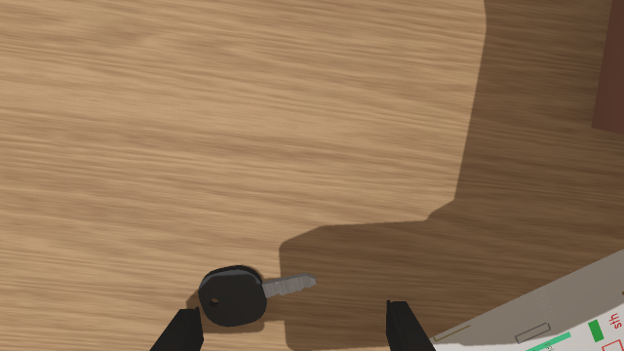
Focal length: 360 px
estimated depth of the key at (244, 293): 5.4 inches
point (24, 135) observed depth: 4.7 inches
camera-to-point (452, 65) distance: 4.6 inches
measured depth of point (534, 192): 5.2 inches
point (446, 317) vs point (529, 69) nearer: point (529, 69)
point (519, 188) range from camera: 5.1 inches
point (108, 218) camera depth: 5.1 inches
